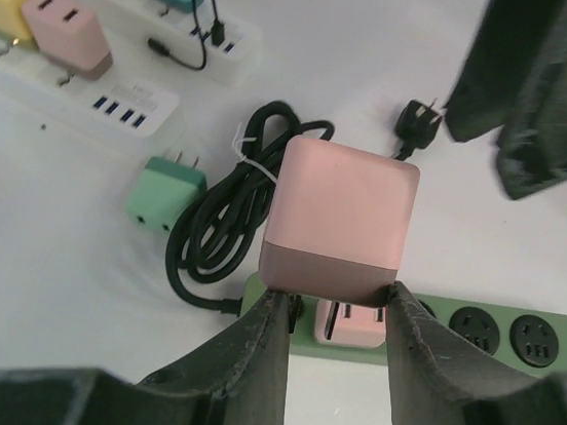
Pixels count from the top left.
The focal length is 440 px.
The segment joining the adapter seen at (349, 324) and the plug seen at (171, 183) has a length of 16 cm.
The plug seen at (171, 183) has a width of 5 cm.
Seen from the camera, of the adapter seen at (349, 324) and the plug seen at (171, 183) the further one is the plug.
